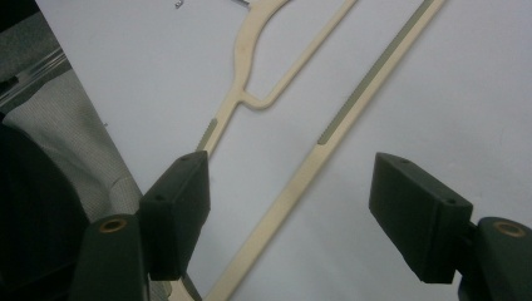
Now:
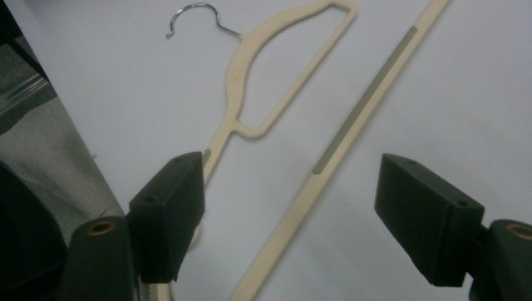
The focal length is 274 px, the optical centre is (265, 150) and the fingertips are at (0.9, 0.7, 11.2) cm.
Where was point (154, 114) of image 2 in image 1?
[163, 84]
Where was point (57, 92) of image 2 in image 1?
[70, 62]
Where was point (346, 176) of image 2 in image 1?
[351, 147]
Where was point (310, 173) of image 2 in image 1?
[315, 143]
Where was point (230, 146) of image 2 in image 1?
[236, 115]
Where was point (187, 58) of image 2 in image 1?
[196, 27]
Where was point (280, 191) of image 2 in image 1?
[284, 161]
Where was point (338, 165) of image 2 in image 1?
[343, 136]
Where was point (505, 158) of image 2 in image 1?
[519, 134]
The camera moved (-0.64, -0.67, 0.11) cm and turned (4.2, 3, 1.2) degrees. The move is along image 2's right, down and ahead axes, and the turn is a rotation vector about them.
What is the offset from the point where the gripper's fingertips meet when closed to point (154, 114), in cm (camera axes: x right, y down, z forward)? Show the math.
Match in image 1: (163, 84)
Lens distortion: small
Without the rotation = (163, 84) rotated by (-4.2, -3, -1.2) degrees = (147, 106)
Parallax in y = 106 − 114 = -8 px, too small to triangulate
Estimated depth ≈ 22.3 cm
Right of the camera = (x − centre x) × depth ÷ focal length = (154 − 265) × 22.3 ÷ 274 = -9.0 cm
Down from the camera = (y − centre y) × depth ÷ focal length = (114 − 150) × 22.3 ÷ 274 = -2.9 cm
From the fingertips = (right, down, depth) − fingertips = (-9.0, -2.9, 22.3) − (0.9, 0.7, 11.2) = (-9.9, -3.6, 11.1) cm
Between the fingers? no
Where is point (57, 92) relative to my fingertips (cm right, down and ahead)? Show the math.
Match in image 1: (70, 62)
Lens distortion: small
Without the rotation = (70, 62) rotated by (-4.2, -3, -1.2) degrees = (50, 85)
Parallax in x = 50 − 57 = -7 px, too small to triangulate
Estimated depth ≈ 24.8 cm
Right of the camera ≈ -19.1 cm
Down from the camera ≈ -5.3 cm
From the fingertips = (right, down, depth) − fingertips = (-19.1, -5.3, 24.8) − (0.9, 0.7, 11.2) = (-20.0, -6.0, 13.6) cm
Between the fingers? no
